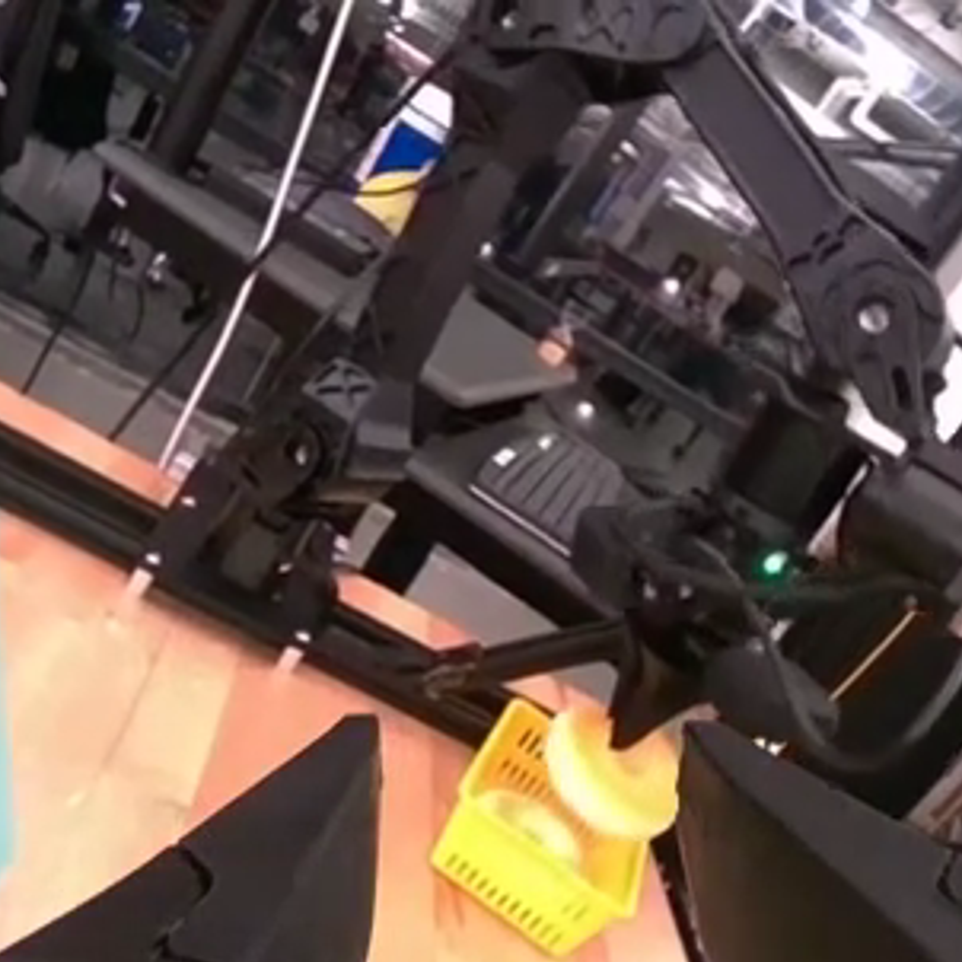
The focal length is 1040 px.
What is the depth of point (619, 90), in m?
0.567
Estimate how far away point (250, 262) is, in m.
0.993
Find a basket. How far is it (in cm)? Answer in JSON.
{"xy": [559, 903], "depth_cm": 55.9}
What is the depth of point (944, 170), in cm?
342.2
